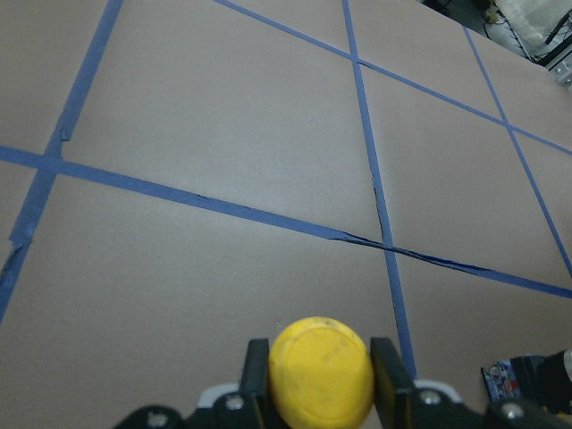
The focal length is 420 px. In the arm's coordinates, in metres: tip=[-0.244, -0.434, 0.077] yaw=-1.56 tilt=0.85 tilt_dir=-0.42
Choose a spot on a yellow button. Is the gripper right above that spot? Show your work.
Yellow button: pixel (321, 372)
Going straight down, the gripper lands at: (318, 364)
Gap right in the picture ≈ -0.011 m
Gap up in the picture ≈ -0.010 m
Picture right, in the arm's axes = (cos(yaw), sin(yaw)) = (cos(-1.56), sin(-1.56)) = (0.011, -1.000)
Picture up, in the arm's axes = (-sin(yaw), cos(yaw)) = (1.000, 0.011)
Move = gap right * picture right + gap up * picture up = -0.011 * (0.011, -1.000) + (-0.010) * (1.000, 0.011) = (-0.010, 0.011) m
Target = tip + move = (-0.244, -0.434) + (-0.010, 0.011) = (-0.254, -0.423) m
Distance to move = sqrt((-0.010)^2 + 0.011^2) = 0.015 m
Lined up (within 0.02 m)? 0.015 < 0.02, so yes
